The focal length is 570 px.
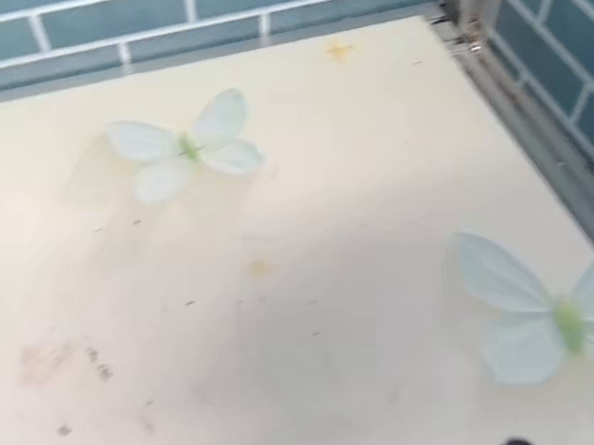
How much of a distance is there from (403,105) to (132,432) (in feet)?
0.888

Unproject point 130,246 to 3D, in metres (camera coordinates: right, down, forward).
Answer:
(-0.105, 0.014, 0.348)

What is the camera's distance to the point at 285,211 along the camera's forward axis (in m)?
0.368

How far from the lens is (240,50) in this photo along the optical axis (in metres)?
0.472

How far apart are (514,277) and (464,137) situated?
10.1cm

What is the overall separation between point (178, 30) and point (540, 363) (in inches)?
12.84

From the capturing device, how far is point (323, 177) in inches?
15.15

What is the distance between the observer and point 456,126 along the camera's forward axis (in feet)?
1.357

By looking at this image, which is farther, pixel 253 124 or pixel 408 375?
pixel 253 124

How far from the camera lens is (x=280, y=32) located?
47.9 centimetres

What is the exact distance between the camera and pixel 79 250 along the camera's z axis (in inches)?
13.61

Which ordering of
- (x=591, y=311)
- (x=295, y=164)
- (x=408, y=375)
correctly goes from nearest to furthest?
1. (x=408, y=375)
2. (x=591, y=311)
3. (x=295, y=164)

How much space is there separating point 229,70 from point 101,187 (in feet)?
0.456

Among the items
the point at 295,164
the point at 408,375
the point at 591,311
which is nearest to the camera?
the point at 408,375

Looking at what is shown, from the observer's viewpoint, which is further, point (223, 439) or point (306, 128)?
point (306, 128)

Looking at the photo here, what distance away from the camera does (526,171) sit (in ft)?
1.291

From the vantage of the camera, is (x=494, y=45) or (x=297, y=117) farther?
(x=494, y=45)

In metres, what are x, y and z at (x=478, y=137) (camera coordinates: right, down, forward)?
(0.117, -0.056, 0.409)

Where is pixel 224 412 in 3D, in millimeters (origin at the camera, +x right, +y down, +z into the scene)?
(-39, 86, 298)

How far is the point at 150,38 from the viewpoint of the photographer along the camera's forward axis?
0.451m

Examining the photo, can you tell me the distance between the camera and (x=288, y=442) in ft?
0.958

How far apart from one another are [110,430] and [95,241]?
0.357 ft

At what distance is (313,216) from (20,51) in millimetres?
275
